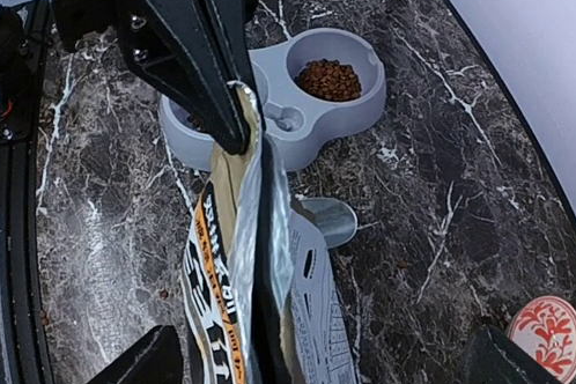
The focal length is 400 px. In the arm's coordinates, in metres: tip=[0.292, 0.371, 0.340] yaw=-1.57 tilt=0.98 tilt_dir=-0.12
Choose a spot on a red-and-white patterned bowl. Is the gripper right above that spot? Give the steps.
Red-and-white patterned bowl: pixel (547, 329)
Where the gripper would land: (271, 356)
Offset right in the picture ≈ 0.329 m
Offset up in the picture ≈ 0.007 m
Picture right, in the arm's axes = (cos(yaw), sin(yaw)) = (cos(-1.57), sin(-1.57)) = (0.001, -1.000)
Picture up, in the arm's axes = (-sin(yaw), cos(yaw)) = (1.000, 0.001)
Move = offset right * picture right + offset up * picture up = 0.329 * (0.001, -1.000) + 0.007 * (1.000, 0.001) = (0.007, -0.329) m
Target = tip + move = (0.292, 0.371) + (0.007, -0.329) = (0.299, 0.042) m
Distance to move = sqrt(0.007^2 + (-0.329)^2) = 0.329 m
Lined up (within 0.02 m)? 0.329 >= 0.02, so no
